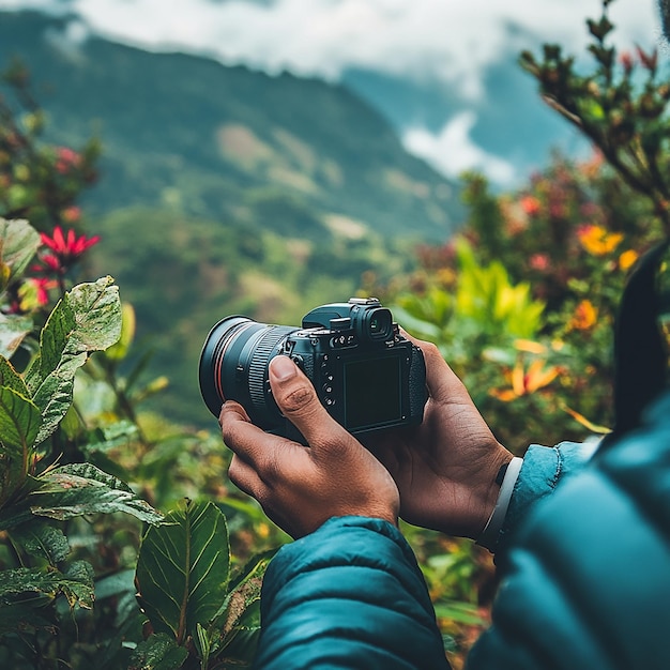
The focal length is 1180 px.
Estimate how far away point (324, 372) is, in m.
0.944
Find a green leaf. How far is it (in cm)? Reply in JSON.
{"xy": [71, 346], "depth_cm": 83.5}
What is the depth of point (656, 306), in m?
0.672
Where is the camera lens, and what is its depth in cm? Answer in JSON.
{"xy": [241, 367], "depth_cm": 99.0}
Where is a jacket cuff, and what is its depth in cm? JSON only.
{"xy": [541, 481], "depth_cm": 92.3}
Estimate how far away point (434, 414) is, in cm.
101.3
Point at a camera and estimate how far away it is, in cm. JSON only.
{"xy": [328, 360], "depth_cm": 94.8}
